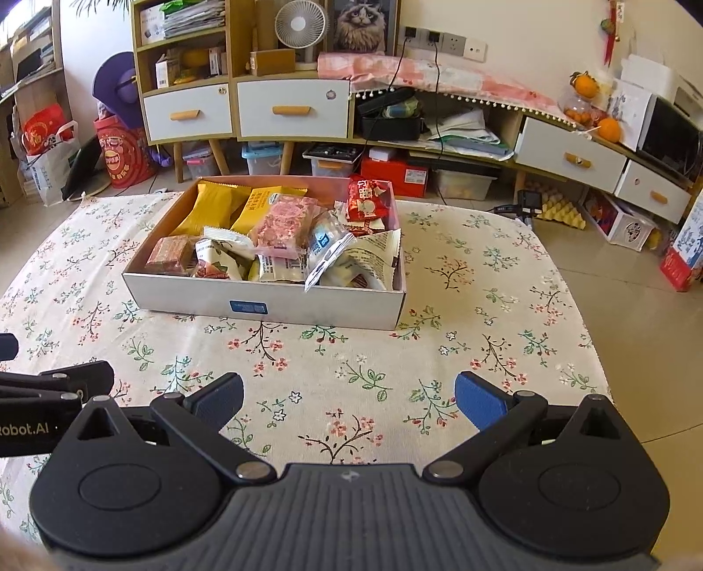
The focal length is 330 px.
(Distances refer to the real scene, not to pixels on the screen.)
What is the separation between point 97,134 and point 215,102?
0.65m

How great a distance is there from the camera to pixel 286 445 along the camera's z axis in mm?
200

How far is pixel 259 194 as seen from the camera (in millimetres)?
341

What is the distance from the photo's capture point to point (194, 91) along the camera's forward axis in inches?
32.91

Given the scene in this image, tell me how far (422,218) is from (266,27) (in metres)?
0.95

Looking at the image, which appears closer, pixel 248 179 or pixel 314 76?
pixel 248 179

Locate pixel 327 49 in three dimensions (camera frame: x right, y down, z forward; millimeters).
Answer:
(-75, -887, 913)

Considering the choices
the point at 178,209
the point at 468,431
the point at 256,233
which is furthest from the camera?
the point at 178,209

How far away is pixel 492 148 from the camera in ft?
2.92

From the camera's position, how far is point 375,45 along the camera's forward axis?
2.972 feet

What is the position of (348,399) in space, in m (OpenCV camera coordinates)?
(0.000, 0.072, 0.228)

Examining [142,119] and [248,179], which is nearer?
[248,179]

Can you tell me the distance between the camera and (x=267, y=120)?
3.008 ft

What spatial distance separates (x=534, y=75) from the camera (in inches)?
34.94

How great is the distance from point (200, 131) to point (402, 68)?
0.70 meters

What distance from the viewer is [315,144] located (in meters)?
1.03

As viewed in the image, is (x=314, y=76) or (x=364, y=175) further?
(x=364, y=175)

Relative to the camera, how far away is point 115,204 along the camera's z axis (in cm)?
42.2

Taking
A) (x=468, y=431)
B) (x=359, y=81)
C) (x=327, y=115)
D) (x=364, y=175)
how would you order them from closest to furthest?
1. (x=468, y=431)
2. (x=359, y=81)
3. (x=327, y=115)
4. (x=364, y=175)

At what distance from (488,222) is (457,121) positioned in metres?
0.69

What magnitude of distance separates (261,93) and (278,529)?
108.6 cm

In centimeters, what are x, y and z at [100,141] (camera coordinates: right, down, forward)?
(-105.6, -67.1, 97.1)

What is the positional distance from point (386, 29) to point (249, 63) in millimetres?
491
